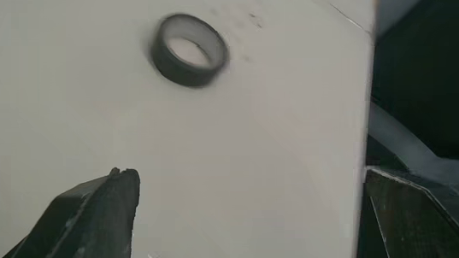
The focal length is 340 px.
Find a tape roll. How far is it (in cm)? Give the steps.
Pixel: (185, 26)
Edges: (155, 35), (222, 68)
Size in the image = √((222 − 155)² + (68 − 35)²) = 75 px
Physical size ≈ 4.8 cm
Distance = focal length × physical size ÷ size in the image = 340 × 4.8 ÷ 75 = 21.8 cm
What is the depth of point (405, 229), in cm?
8.1
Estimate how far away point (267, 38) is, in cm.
29.9
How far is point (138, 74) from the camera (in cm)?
21.3
